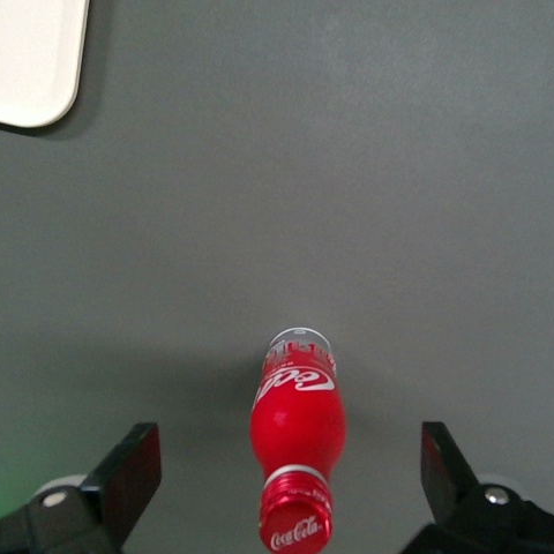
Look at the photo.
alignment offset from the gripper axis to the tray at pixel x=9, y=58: Left by 19.4 cm / up by 18.1 cm.
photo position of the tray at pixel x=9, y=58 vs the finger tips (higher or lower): Higher.
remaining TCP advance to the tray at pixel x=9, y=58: 16.3 cm.
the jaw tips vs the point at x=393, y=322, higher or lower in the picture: Lower.
